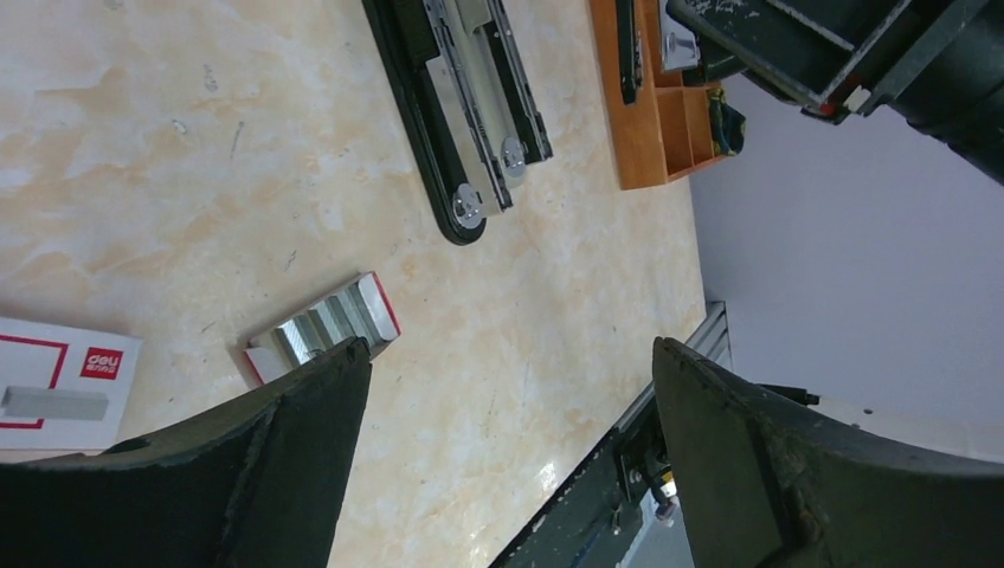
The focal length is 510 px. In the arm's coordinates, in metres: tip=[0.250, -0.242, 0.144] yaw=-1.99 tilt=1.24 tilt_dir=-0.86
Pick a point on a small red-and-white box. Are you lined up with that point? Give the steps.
Small red-and-white box: pixel (68, 366)
Where the gripper would land if it went straight down: (284, 354)
Gap right in the image: about -0.079 m
Gap up in the image: about -0.006 m
Image right, in the arm's axes = (cos(yaw), sin(yaw)) = (cos(-1.99), sin(-1.99)) = (-0.407, -0.913)
Image up, in the arm's axes = (-sin(yaw), cos(yaw)) = (0.913, -0.407)
Move = gap right * image right + gap up * image up = -0.079 * (-0.407, -0.913) + (-0.006) * (0.913, -0.407) = (0.027, 0.075) m
New position = tip + move = (0.250, -0.242) + (0.027, 0.075) = (0.277, -0.167) m
Length of the move = sqrt(0.027^2 + 0.075^2) = 0.080 m
Lined up (within 0.02 m)? 0.080 >= 0.02, so no
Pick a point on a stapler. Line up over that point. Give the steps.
Stapler: pixel (471, 118)
Where the gripper would land if it went straight down: (284, 354)
Gap right in the image: about 0.084 m
Gap up in the image: about 0.136 m
Image right, in the arm's axes = (cos(yaw), sin(yaw)) = (cos(-1.99), sin(-1.99)) = (-0.407, -0.913)
Image up, in the arm's axes = (-sin(yaw), cos(yaw)) = (0.913, -0.407)
Move = gap right * image right + gap up * image up = 0.084 * (-0.407, -0.913) + 0.136 * (0.913, -0.407) = (0.090, -0.132) m
New position = tip + move = (0.250, -0.242) + (0.090, -0.132) = (0.340, -0.374) m
Length of the move = sqrt(0.090^2 + (-0.132)^2) = 0.160 m
Lined up before the move (within 0.02 m)? 0.160 >= 0.02, so no
